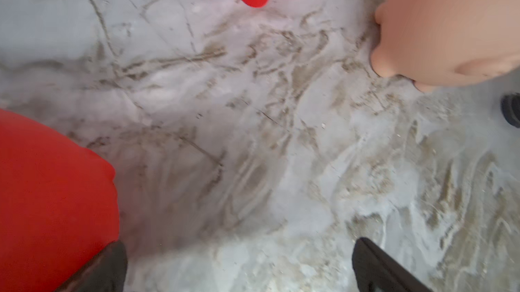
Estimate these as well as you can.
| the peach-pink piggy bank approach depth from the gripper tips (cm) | 9.7 |
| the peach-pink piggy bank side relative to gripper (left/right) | right |
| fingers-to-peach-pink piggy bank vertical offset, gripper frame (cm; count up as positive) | 8.0 |
